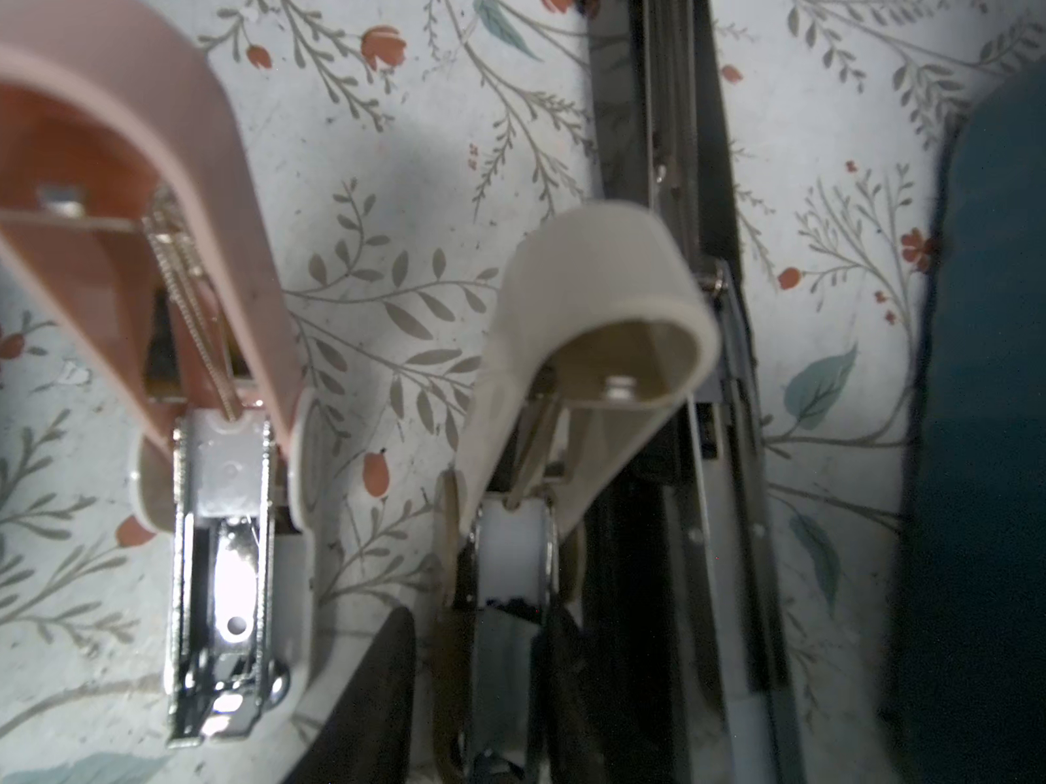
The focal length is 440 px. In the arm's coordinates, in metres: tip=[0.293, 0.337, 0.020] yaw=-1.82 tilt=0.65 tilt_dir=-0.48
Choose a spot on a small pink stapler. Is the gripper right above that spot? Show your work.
Small pink stapler: pixel (40, 77)
Going straight down, the gripper lands at: (476, 632)
Error right in the image ≈ -0.045 m
Error up in the image ≈ 0.062 m
Image right, in the arm's axes = (cos(yaw), sin(yaw)) = (cos(-1.82), sin(-1.82)) = (-0.247, -0.969)
Image up, in the arm's axes = (-sin(yaw), cos(yaw)) = (0.969, -0.247)
Move = error right × image right + error up × image up = -0.045 × (-0.247, -0.969) + 0.062 × (0.969, -0.247) = (0.071, 0.028) m
Goal = tip + move = (0.293, 0.337) + (0.071, 0.028) = (0.364, 0.365) m
Length of the move = √(0.071² + 0.028²) = 0.076 m
Lined up (within 0.02 m)? 0.076 ≥ 0.02, so no
